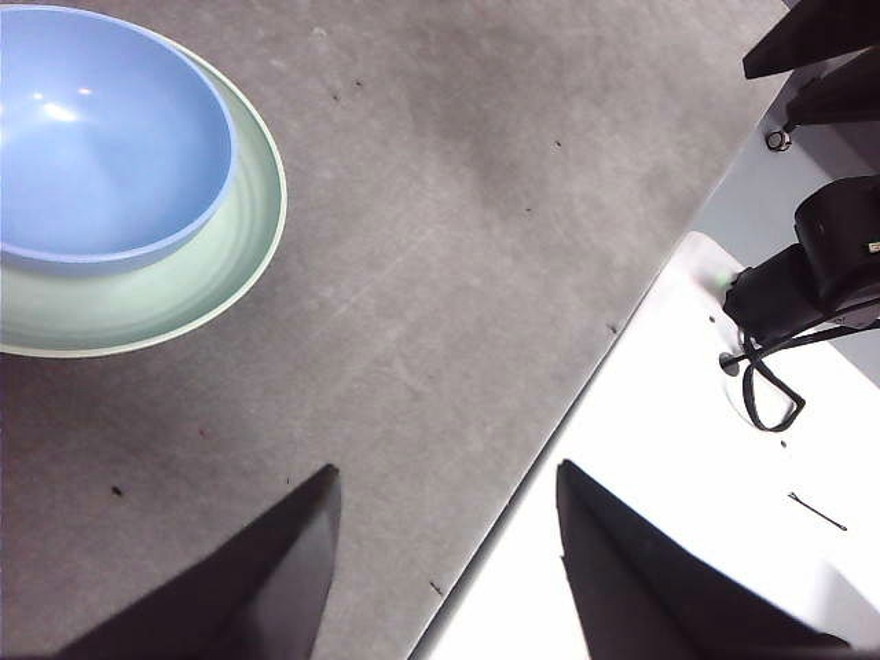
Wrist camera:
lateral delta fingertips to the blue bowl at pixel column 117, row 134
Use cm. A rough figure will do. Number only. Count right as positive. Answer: -17
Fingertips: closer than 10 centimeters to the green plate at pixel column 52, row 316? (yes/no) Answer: No.
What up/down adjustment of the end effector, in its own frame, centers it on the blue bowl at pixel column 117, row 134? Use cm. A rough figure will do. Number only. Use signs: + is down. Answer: -5
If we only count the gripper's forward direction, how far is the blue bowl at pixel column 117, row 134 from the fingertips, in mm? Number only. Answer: 235
